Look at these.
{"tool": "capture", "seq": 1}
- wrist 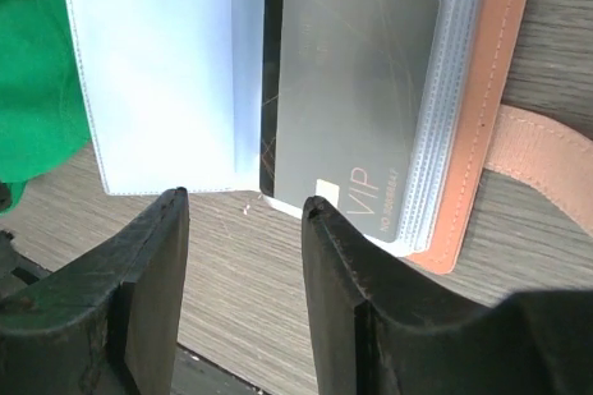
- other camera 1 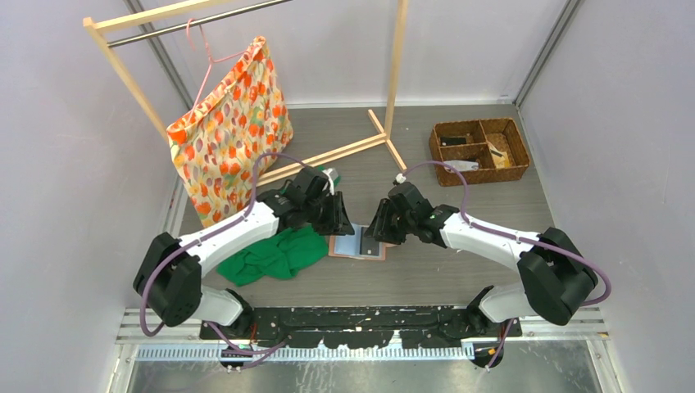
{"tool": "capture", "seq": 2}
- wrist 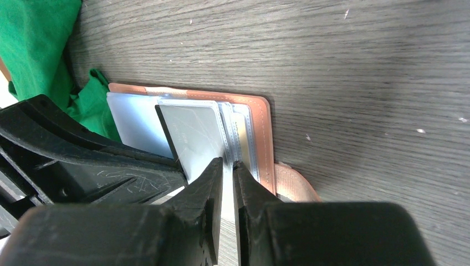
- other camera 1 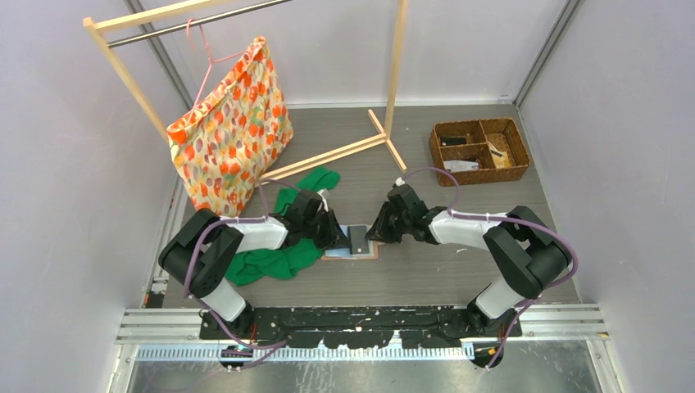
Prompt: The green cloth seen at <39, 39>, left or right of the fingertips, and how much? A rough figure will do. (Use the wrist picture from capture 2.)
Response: 15 centimetres left

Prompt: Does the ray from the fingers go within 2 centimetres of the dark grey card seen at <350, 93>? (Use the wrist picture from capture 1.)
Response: No

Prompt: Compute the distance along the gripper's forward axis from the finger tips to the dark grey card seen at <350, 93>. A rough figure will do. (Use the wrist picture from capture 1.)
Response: About 4 centimetres

